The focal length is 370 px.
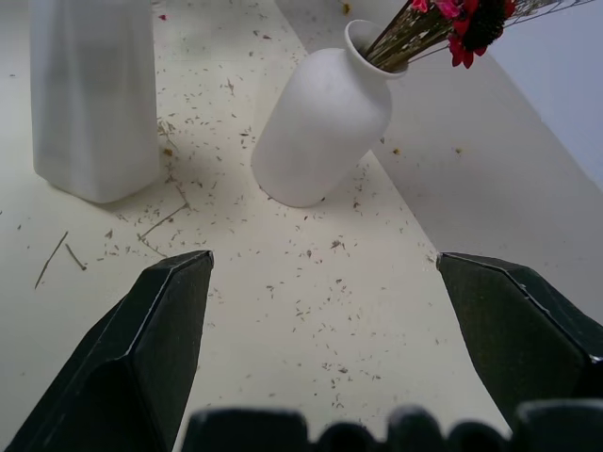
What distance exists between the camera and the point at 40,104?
18.9cm

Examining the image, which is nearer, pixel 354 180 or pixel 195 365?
pixel 195 365

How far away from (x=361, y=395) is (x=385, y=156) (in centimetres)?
25.0

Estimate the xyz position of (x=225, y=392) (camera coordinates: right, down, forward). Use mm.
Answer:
(-46, 109, 240)

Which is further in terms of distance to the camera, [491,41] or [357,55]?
[357,55]

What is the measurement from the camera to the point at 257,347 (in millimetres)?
262

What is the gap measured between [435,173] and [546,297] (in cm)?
39.6

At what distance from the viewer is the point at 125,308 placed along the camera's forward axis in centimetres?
6.8

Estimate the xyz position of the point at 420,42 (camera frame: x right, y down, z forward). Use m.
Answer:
(0.069, -0.102, 0.206)

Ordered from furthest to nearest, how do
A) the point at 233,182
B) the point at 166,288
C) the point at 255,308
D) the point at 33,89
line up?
the point at 233,182
the point at 255,308
the point at 33,89
the point at 166,288

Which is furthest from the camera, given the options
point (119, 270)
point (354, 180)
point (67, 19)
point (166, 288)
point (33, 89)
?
point (354, 180)

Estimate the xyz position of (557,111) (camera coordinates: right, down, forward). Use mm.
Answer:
(404, -177, 570)

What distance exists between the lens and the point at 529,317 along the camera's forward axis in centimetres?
6.8

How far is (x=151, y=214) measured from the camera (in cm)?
26.9

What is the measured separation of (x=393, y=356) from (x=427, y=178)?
0.215 metres

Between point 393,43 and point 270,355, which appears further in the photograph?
point 270,355

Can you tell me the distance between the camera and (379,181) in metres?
0.390

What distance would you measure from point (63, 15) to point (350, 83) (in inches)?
5.90

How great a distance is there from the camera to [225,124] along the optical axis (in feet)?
1.097

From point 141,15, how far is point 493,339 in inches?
7.20

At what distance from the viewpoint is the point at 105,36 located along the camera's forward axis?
158mm

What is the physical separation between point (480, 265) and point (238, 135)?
0.285 metres

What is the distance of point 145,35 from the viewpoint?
0.173 meters
